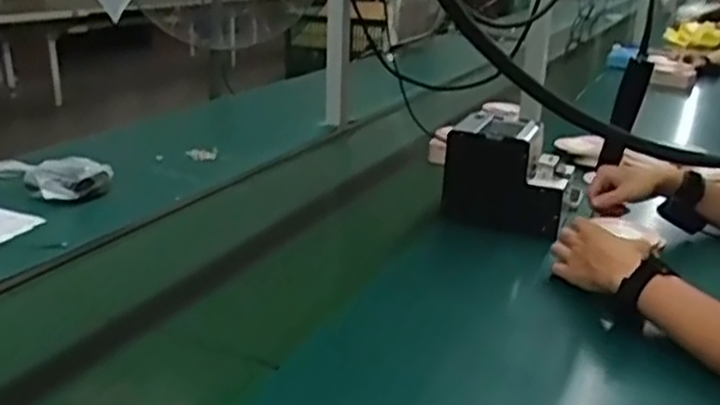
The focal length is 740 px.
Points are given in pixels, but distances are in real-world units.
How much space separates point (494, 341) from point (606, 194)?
0.425m

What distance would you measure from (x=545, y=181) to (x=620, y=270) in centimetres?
25.8

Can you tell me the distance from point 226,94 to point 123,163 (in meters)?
1.221

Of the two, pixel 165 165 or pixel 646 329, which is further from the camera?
pixel 165 165

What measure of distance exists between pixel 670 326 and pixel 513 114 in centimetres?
92.3

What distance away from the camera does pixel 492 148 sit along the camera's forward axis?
1.065m

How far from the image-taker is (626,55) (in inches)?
96.43

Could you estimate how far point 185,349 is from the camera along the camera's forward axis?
775mm

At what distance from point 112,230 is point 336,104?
2.163ft

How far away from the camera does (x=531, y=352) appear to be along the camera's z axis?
0.845 metres

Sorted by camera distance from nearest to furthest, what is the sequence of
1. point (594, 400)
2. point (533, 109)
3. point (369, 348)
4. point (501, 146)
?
point (594, 400) < point (369, 348) < point (501, 146) < point (533, 109)

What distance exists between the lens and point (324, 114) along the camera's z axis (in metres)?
1.665

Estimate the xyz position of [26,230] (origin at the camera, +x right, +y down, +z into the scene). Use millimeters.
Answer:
(-485, 40, 1076)

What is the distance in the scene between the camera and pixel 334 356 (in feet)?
2.637

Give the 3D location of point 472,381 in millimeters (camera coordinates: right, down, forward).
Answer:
(123, 196, 811)

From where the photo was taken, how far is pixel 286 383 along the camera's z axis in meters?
0.773

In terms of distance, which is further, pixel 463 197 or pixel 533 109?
pixel 533 109

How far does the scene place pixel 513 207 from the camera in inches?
42.22

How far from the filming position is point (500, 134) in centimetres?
109.6

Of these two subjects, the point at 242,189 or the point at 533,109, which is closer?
the point at 242,189

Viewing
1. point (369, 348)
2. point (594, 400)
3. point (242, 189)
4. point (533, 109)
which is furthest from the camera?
point (533, 109)

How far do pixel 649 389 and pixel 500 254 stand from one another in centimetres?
31.3

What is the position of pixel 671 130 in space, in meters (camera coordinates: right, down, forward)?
(0.965, -0.224, 2.288)
